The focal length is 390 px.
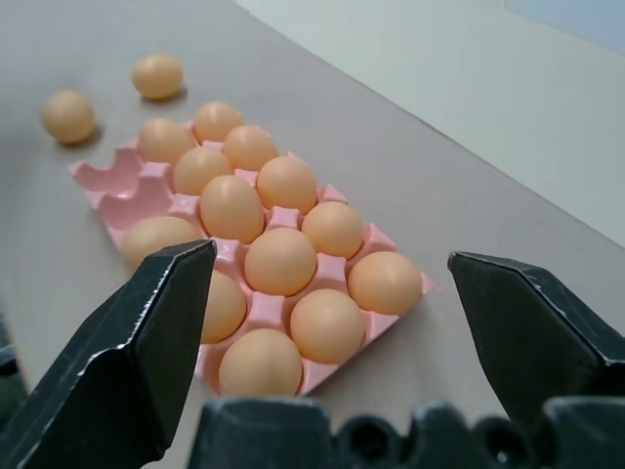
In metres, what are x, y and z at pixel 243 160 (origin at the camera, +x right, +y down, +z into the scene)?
(-0.047, -0.053, 0.280)

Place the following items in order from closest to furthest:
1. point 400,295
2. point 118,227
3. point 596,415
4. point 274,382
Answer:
point 596,415 < point 274,382 < point 400,295 < point 118,227

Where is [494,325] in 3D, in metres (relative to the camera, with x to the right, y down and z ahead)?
(0.040, 0.020, 0.082)

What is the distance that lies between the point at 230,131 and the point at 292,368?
18.9 cm

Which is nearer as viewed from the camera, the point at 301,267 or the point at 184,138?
the point at 301,267

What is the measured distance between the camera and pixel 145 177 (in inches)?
10.61

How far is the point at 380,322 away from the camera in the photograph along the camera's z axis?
0.212m

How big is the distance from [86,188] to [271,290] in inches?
6.63

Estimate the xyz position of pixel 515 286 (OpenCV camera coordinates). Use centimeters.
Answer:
(4.0, 1.0, 7.4)

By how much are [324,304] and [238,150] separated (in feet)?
0.459

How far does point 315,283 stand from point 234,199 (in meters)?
0.073

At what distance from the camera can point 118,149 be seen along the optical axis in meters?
0.292

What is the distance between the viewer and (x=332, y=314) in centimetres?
19.4

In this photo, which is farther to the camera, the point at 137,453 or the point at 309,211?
the point at 309,211

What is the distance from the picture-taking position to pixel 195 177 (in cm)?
25.8

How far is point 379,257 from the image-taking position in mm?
222

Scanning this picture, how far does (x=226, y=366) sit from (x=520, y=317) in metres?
0.144

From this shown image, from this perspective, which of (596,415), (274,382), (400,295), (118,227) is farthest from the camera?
(118,227)

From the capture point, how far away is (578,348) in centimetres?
6.1

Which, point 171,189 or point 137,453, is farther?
point 171,189

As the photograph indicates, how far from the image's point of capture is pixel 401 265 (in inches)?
8.60

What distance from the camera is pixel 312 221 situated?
9.28 inches
